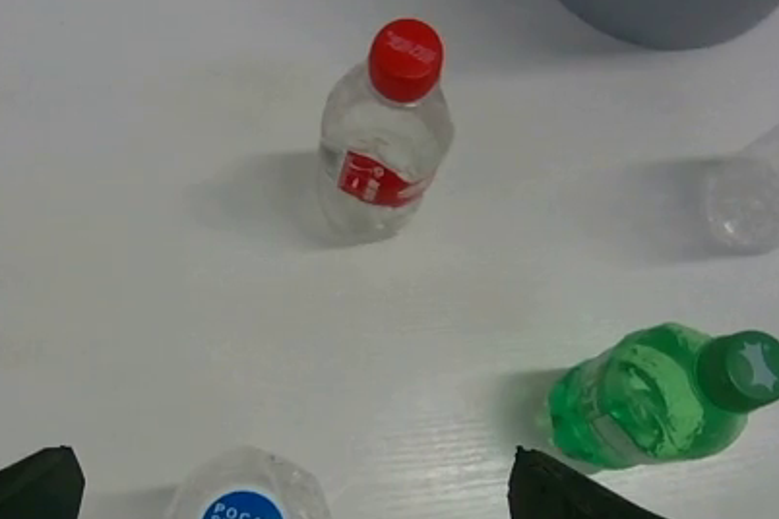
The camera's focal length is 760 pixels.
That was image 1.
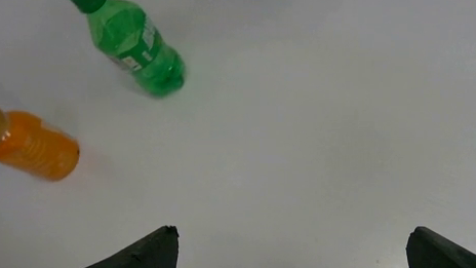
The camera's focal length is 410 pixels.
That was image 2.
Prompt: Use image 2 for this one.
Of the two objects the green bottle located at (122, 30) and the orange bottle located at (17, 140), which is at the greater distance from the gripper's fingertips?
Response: orange bottle

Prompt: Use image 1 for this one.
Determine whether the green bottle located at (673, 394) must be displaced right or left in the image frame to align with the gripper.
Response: left

